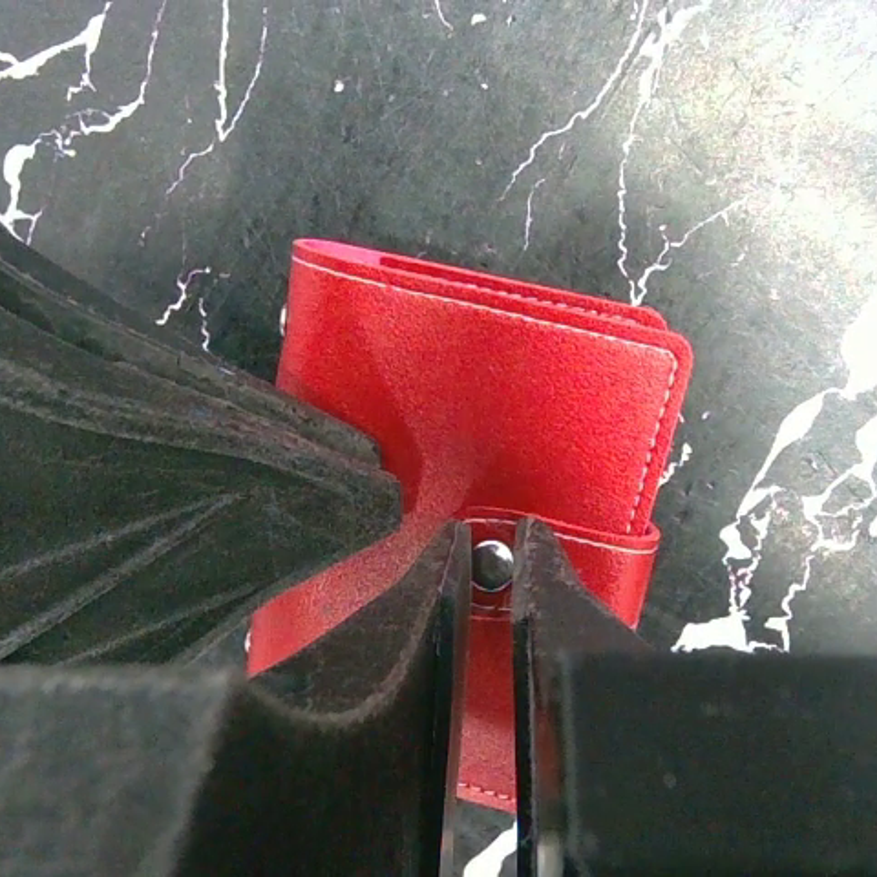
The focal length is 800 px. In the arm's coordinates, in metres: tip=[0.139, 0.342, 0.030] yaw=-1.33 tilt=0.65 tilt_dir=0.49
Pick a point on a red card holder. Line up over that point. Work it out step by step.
Red card holder: pixel (507, 382)
Spot straight below the gripper: (511, 508)
Offset right in the image ≈ 0.003 m
Offset up in the image ≈ 0.030 m
Image right, in the arm's axes = (cos(yaw), sin(yaw)) = (cos(-1.33), sin(-1.33)) = (0.238, -0.971)
Image up, in the arm's axes = (-sin(yaw), cos(yaw)) = (0.971, 0.238)
Move = offset right * image right + offset up * image up = 0.003 * (0.238, -0.971) + 0.030 * (0.971, 0.238) = (0.030, 0.004) m
Goal = tip + move = (0.139, 0.342) + (0.030, 0.004) = (0.169, 0.346) m
Length of the move = sqrt(0.030^2 + 0.004^2) = 0.030 m
Lined up already (within 0.02 m)? 0.030 >= 0.02, so no
